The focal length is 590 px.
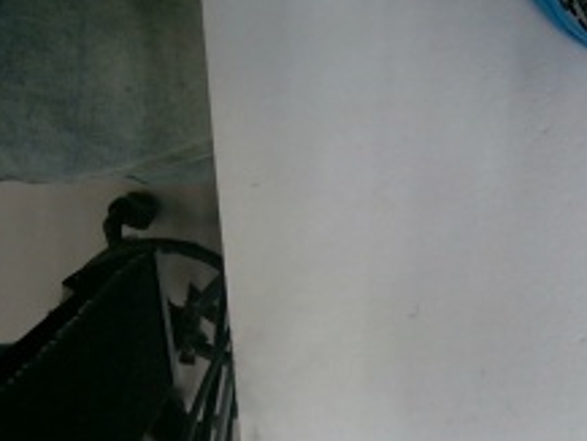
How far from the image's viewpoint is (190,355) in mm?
893

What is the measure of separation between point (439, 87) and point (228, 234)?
0.430 feet

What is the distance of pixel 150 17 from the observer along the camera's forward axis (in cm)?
36.0

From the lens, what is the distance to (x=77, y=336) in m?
0.077

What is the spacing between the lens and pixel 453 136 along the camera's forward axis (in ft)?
0.953

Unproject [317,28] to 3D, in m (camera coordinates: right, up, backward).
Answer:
(0.013, 0.093, -0.288)

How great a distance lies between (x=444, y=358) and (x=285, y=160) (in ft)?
0.452

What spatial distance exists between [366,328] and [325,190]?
0.258 ft

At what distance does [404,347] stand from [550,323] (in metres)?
0.082

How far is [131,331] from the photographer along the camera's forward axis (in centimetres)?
9.0

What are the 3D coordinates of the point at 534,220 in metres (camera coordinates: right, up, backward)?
(0.126, 0.000, -0.294)

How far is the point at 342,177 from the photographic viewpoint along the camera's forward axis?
0.301m

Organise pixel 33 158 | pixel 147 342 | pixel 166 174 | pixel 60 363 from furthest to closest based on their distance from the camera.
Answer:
pixel 166 174 → pixel 33 158 → pixel 147 342 → pixel 60 363

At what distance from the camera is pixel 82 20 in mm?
353

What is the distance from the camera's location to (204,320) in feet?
3.075

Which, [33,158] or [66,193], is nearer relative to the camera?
[33,158]

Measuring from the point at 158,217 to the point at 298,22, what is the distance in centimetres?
64.6

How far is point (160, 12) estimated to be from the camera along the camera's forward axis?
0.362 meters

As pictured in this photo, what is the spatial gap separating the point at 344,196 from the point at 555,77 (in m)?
0.122

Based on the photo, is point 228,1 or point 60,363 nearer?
point 60,363

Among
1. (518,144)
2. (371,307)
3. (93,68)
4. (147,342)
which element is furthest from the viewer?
(93,68)

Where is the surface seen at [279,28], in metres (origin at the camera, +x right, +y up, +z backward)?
(-0.005, 0.093, -0.290)
